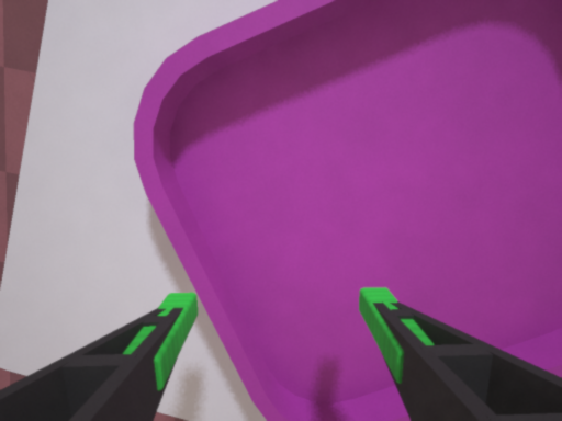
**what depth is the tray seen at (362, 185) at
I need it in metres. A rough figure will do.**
Maybe 0.12 m.

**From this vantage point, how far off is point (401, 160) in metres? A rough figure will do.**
Approximately 0.12 m.

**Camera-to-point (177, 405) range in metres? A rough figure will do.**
0.15 m from the camera.

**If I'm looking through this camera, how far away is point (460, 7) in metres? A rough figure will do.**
Around 0.11 m.

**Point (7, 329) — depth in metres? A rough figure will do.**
About 0.14 m from the camera.

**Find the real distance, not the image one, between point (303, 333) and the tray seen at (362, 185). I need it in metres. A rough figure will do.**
0.08 m or so.

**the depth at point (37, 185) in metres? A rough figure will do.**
0.12 m from the camera.

